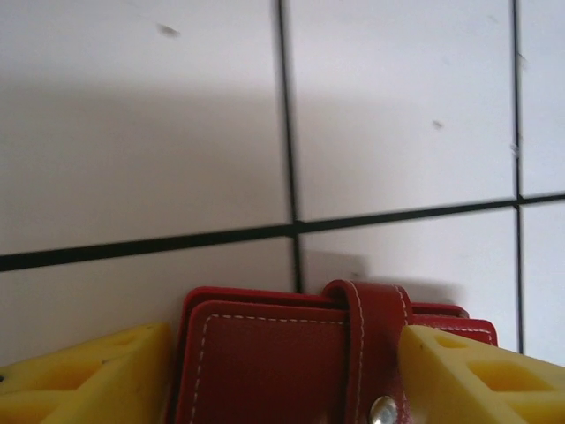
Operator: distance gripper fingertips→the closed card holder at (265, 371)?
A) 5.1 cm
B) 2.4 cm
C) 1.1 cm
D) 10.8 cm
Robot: C) 1.1 cm
